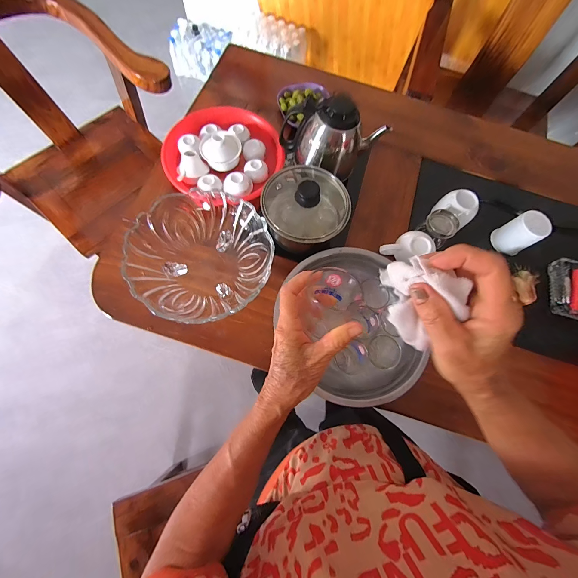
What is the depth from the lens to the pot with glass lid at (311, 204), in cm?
53.2
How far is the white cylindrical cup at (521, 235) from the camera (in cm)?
59.4
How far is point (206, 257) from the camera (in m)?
0.448
